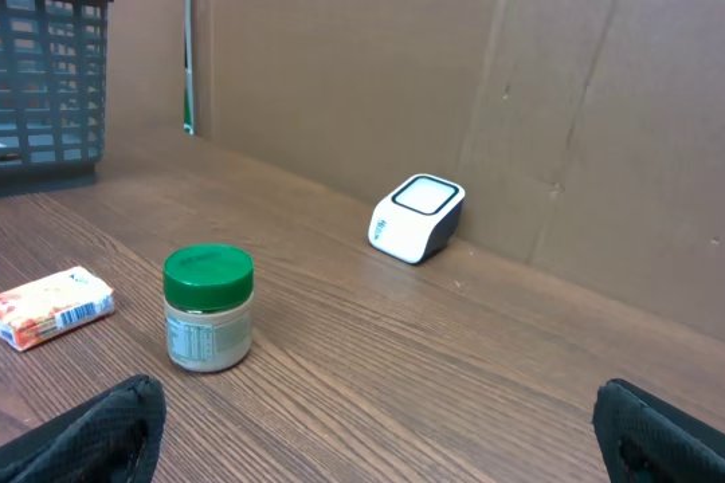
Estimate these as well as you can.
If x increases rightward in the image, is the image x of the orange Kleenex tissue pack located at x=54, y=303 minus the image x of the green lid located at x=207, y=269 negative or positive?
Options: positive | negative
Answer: negative
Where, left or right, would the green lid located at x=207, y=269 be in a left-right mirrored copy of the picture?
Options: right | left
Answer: right
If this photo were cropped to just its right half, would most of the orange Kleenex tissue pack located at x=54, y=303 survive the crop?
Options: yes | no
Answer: no
